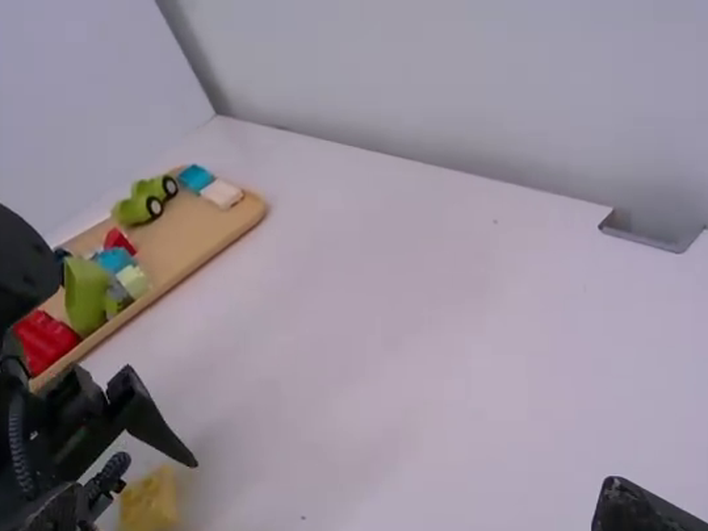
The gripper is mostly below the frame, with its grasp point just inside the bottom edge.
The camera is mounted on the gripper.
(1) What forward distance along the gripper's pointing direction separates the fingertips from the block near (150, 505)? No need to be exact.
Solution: 18 centimetres.
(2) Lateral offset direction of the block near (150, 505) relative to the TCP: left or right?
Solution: Left.
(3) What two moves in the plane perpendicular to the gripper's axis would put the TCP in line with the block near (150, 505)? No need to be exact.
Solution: Left by 13 centimetres, then down by 19 centimetres.
